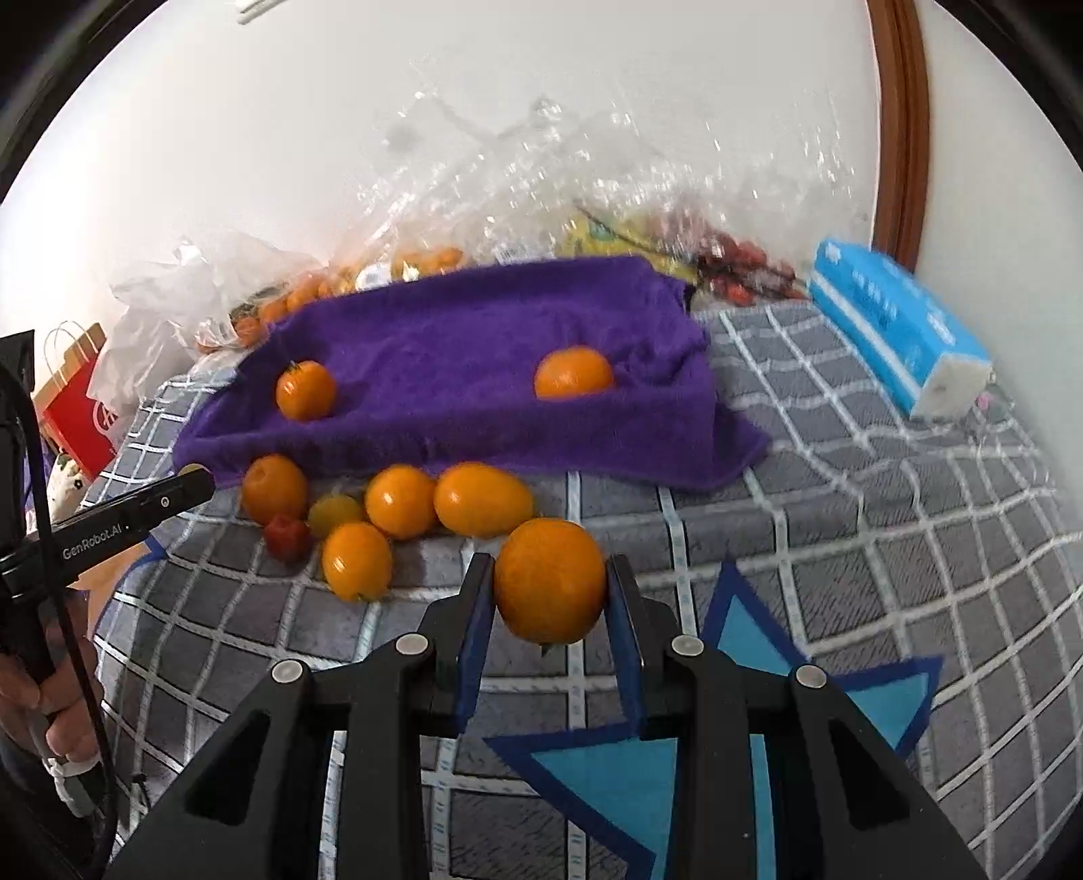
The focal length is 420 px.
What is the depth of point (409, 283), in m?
0.341
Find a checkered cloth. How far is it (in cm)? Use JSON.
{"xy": [885, 536], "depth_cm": 13.6}
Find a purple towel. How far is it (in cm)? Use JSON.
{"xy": [434, 361], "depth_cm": 29.0}
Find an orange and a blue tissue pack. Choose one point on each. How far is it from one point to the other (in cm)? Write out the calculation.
Orange: pixel (550, 566), depth ≈ 10.3 cm
Blue tissue pack: pixel (863, 292), depth ≈ 21.9 cm
Offset in the image plane ≈ 27.0 cm
Depth offset = 21.9 − 10.3 = 11.6 cm
Total distance = √(offset in the image plane² + depth offset²) = √(27.0² + 11.6²) = 29.4 cm
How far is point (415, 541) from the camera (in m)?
0.181
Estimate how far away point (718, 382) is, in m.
0.238
